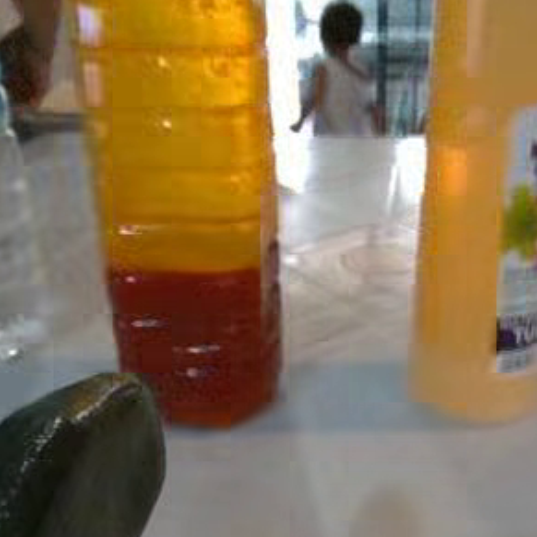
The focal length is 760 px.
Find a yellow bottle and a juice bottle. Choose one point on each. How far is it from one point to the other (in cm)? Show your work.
Yellow bottle: at (506, 172), depth ~ 24.1 cm
Juice bottle: at (179, 172), depth ~ 23.6 cm
Gap in the image plane ~ 10.3 cm
Depth gap = 24.1 - 23.6 = 0.5 cm
Distance = sqrt(gap in the image plane**2 + depth gap**2) = sqrt(10.3**2 + 0.5**2) = 10.3 cm
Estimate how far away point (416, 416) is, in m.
0.28
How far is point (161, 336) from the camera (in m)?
0.26
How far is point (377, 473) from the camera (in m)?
0.24
